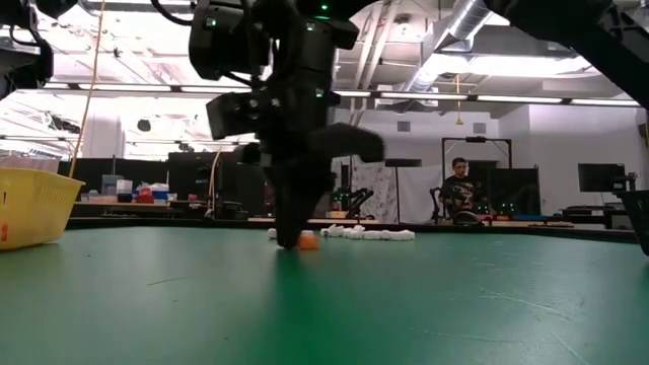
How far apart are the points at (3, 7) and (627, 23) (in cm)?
85.8
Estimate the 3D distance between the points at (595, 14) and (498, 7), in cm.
9.9
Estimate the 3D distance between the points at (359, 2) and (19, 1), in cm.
55.8
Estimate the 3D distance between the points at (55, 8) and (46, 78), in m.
0.201
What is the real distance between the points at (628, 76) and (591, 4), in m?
0.098
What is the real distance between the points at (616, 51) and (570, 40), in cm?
4.4
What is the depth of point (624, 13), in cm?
34.8
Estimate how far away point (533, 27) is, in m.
0.384
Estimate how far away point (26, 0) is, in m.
0.544
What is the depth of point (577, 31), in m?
0.361
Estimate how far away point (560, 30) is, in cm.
37.0
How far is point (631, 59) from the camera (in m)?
0.349
